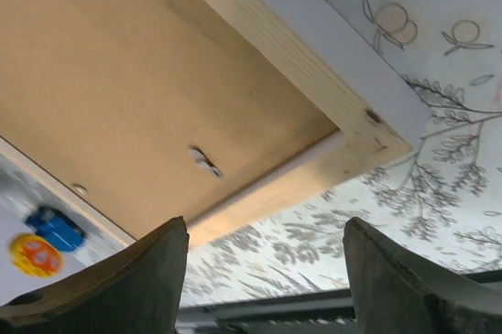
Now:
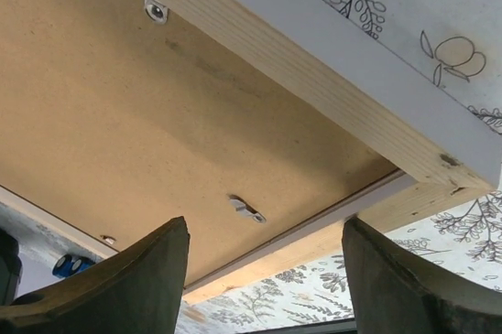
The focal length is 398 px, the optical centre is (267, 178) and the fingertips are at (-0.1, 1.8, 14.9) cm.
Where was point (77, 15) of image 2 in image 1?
out of view
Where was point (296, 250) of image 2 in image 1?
[246, 206]
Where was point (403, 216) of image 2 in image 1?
[337, 174]
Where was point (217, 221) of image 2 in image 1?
[179, 175]
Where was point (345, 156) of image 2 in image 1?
[292, 111]
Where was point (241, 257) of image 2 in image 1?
[199, 216]
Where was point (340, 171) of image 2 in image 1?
[288, 127]
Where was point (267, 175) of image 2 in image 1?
[224, 126]
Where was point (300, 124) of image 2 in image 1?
[253, 75]
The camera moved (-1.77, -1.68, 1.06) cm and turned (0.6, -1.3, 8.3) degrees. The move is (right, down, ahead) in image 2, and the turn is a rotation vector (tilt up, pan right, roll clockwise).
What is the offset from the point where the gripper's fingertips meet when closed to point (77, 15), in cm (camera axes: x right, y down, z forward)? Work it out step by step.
Match in image 1: out of view, so can't triangulate
Depth by eye ≈ 13.1 cm
Right of the camera = (x - centre x) × depth / focal length = (77 - 267) × 13.1 / 398 = -6.3 cm
Down from the camera = (y - centre y) × depth / focal length = (15 - 178) × 13.1 / 398 = -5.4 cm
Offset = (right, down, depth) - fingertips = (-6.3, -5.4, 13.1) - (-0.1, 1.8, 14.9) = (-6.2, -7.2, -1.8) cm
Between the fingers? no
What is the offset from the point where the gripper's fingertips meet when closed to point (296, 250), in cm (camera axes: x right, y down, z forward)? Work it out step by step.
Match in image 1: (246, 206)
Lens distortion: small
With the camera's turn undone = (246, 206) rotated by (-0.6, 1.3, -8.3) degrees = (260, 212)
Parallax in y = 212 - 250 = -38 px
Pixels from centre = 212 - 178 = 34 px
Depth = (focal length × move down - pixels from centre × move ahead) / parallax = (398 × (-1.68) - 34 × 1.06) / (-38) = (-668.64 - 36.04) / (-38) = -704.68 / (-38) = 18.5 cm
Right of the camera = (x - centre x) × depth / focal length = (296 - 267) × 18.5 / 398 = 1.3 cm
Down from the camera = (y - centre y) × depth / focal length = (250 - 178) × 18.5 / 398 = 3.3 cm
Offset = (right, down, depth) - fingertips = (1.3, 3.3, 18.5) - (-0.1, 1.8, 14.9) = (1.4, 1.5, 3.6) cm
Between the fingers? no
